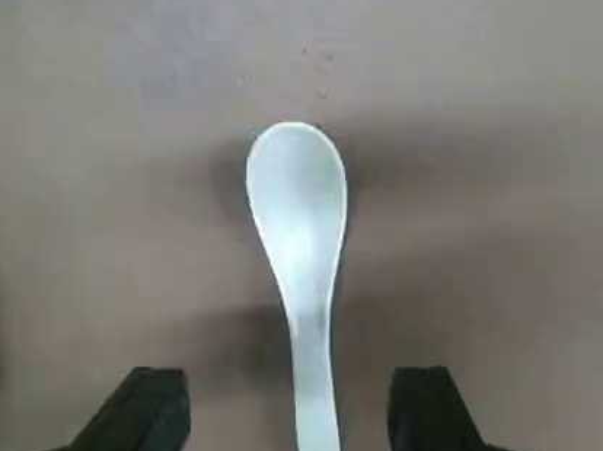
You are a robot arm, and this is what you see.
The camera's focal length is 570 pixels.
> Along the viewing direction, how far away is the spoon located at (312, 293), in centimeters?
21.5 cm
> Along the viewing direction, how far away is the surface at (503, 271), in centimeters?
21.9 cm
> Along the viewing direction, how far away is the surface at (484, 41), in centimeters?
20.0 cm
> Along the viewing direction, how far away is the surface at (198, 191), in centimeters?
21.9 cm
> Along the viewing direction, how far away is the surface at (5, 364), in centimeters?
24.1 cm
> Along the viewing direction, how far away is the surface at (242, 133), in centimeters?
21.3 cm
